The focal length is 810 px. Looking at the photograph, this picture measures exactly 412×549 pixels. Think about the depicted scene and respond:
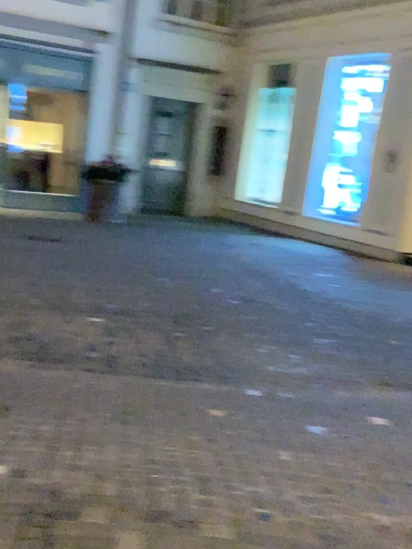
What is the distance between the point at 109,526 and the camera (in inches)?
109

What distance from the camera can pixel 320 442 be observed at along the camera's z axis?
3.85 metres

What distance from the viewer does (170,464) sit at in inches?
132

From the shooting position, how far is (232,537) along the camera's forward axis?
278cm

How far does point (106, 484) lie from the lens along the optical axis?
10.2ft

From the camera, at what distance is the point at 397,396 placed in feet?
15.8

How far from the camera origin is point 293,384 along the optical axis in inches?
191
